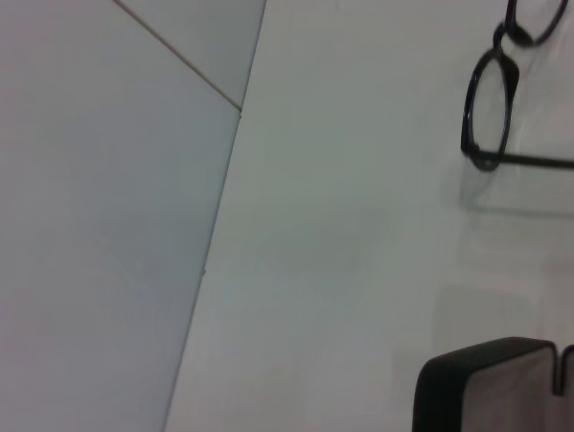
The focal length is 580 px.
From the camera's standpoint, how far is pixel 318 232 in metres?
0.385

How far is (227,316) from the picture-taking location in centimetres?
40.0

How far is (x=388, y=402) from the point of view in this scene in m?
0.310

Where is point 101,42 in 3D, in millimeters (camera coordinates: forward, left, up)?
(371, 118, 110)

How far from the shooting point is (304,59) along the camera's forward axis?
0.467 metres

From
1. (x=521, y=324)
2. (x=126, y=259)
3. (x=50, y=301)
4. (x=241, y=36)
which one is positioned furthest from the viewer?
(x=241, y=36)

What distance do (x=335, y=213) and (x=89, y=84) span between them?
0.175m

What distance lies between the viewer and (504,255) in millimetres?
308

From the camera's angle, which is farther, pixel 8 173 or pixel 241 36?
pixel 241 36

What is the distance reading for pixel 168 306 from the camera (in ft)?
1.313

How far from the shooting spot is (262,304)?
1.270ft

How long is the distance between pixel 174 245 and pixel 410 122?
181mm

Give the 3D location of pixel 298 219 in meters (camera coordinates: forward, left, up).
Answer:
(0.400, -0.008, -0.002)

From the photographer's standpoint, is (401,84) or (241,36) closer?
(401,84)

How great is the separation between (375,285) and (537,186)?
0.103 metres

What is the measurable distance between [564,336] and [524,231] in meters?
0.057

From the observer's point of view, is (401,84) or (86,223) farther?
(401,84)

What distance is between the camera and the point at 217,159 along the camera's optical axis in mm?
453

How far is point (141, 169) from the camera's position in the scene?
1.274ft

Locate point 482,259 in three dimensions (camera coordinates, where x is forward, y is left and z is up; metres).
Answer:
(0.313, -0.104, -0.023)

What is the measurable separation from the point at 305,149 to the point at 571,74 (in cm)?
17.5

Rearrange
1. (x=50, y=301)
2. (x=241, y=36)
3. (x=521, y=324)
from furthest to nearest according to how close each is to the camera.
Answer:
(x=241, y=36)
(x=50, y=301)
(x=521, y=324)

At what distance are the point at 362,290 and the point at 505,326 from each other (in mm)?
84
